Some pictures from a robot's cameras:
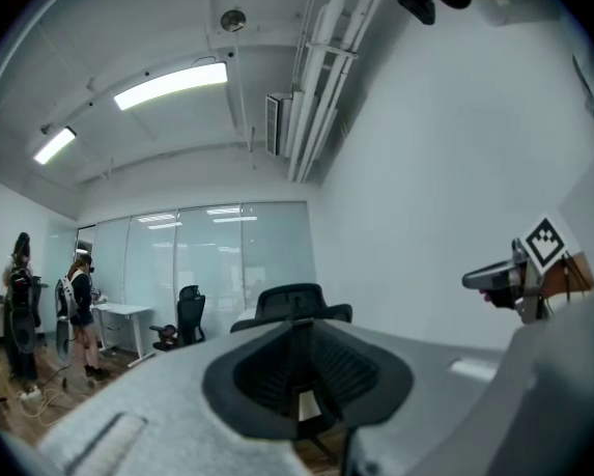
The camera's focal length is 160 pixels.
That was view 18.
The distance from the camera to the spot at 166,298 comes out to one hundred eighty centimetres.
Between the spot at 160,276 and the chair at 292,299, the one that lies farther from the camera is the spot at 160,276.
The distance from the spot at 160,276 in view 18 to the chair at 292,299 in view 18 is two hundred forty-three centimetres.
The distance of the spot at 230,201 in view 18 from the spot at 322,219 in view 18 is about one hundred forty-five centimetres.
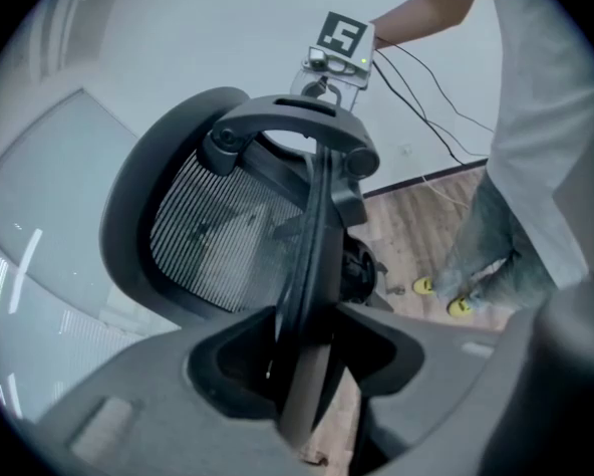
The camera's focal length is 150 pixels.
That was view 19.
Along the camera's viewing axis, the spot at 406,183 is one hundred one centimetres out.
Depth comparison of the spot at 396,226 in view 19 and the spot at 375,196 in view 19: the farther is the spot at 375,196 in view 19.
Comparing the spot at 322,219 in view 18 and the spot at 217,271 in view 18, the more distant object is the spot at 322,219 in view 18.
